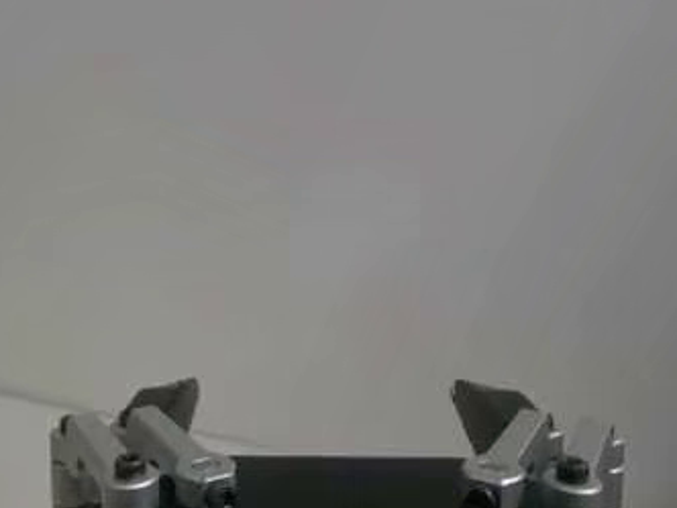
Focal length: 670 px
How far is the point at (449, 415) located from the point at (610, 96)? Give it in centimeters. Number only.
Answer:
27.4
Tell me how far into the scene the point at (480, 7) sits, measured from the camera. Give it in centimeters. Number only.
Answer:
49.2
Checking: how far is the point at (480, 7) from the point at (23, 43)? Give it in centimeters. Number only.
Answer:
36.8
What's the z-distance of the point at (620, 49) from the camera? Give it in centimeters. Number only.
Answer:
48.8
